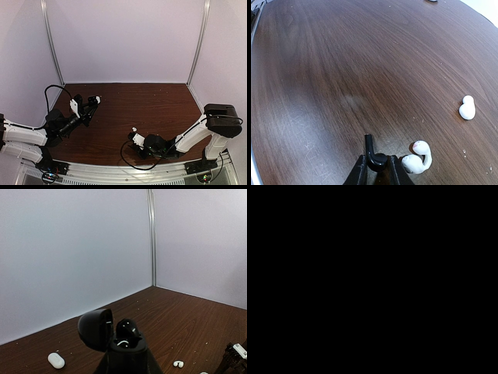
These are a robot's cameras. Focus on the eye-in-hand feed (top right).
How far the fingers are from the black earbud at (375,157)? Straight-line range from the fingertips to the black earbud at (375,157): 0.006 m.
